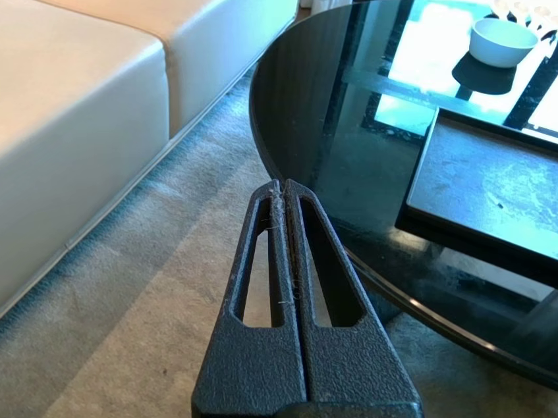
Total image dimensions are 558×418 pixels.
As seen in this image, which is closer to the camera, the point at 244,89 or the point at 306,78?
the point at 306,78

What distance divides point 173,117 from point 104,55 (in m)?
0.282

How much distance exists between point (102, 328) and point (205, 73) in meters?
0.660

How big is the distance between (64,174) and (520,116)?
76.0 cm

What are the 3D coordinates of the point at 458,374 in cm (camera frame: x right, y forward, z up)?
(35.5, 87.1, -33.0)

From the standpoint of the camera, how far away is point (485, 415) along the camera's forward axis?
0.818 m

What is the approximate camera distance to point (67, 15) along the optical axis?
875mm

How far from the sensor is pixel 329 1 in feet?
6.973

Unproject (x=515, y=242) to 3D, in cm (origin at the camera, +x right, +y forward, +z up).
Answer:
(27.2, 51.7, -3.9)

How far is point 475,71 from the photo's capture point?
0.822 metres

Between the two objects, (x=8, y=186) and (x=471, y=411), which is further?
(x=471, y=411)

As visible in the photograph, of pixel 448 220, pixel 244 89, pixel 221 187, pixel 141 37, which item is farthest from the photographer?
pixel 244 89

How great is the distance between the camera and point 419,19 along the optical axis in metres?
0.964

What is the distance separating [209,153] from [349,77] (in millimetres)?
615

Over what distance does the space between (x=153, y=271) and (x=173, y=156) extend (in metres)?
0.415

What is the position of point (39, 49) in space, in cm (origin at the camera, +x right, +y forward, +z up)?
(-43.2, 74.8, 28.9)

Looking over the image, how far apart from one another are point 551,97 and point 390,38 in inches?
12.04

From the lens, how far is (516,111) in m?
0.741

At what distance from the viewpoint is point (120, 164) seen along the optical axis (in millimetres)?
885

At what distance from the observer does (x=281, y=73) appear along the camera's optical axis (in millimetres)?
745

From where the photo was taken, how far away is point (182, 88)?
1.007 meters

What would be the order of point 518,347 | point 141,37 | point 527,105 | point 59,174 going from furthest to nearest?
1. point 141,37
2. point 527,105
3. point 59,174
4. point 518,347

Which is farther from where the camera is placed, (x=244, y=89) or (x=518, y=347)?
(x=244, y=89)
